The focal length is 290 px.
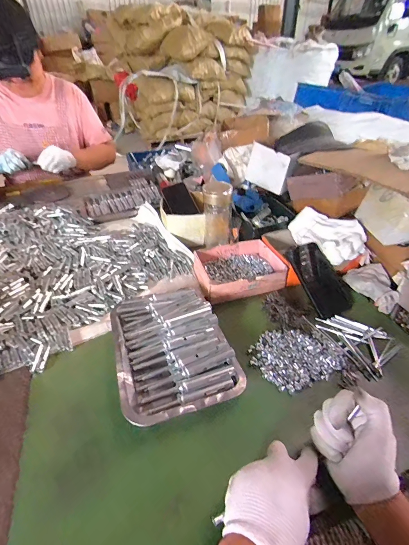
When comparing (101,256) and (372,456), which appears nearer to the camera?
(372,456)

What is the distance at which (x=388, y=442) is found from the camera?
324mm

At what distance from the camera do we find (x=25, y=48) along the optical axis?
0.854 metres

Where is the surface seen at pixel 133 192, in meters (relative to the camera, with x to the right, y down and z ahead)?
(-0.239, -0.270, 0.984)

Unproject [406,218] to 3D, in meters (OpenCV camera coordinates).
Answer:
(0.384, -0.103, 0.559)

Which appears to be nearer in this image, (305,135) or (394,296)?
(394,296)

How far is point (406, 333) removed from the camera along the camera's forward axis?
54.6cm

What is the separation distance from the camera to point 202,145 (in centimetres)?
102.7

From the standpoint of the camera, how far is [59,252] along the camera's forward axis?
735 millimetres

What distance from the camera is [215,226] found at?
0.709 metres

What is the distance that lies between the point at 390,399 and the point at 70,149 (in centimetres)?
123.8

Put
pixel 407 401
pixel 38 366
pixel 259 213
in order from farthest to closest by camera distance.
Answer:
pixel 259 213 → pixel 38 366 → pixel 407 401

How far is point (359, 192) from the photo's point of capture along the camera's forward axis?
0.704m

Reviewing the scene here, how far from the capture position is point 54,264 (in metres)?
0.705

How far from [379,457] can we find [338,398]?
0.068 m

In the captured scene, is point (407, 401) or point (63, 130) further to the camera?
point (63, 130)

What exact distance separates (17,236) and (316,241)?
752 mm

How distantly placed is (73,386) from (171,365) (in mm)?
162

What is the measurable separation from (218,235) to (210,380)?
374 mm

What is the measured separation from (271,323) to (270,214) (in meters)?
0.358

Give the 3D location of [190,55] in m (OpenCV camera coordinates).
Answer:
(-0.112, -1.752, 2.369)

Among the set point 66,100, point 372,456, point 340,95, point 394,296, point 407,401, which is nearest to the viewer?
point 372,456

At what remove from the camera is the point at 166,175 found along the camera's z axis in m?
1.054
